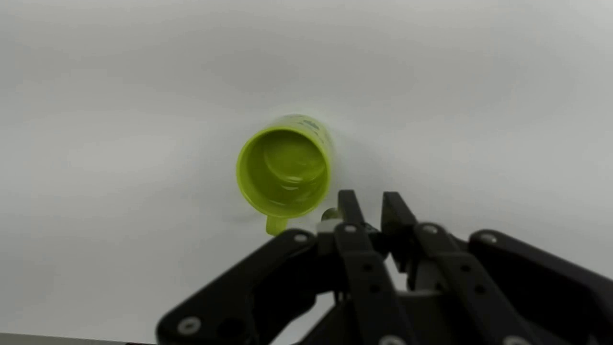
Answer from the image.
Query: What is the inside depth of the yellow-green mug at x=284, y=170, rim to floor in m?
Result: about 0.091 metres
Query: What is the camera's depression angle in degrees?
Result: about 71°
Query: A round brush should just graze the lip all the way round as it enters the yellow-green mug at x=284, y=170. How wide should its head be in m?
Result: about 0.078 metres
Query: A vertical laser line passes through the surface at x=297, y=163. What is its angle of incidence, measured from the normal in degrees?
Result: about 2°
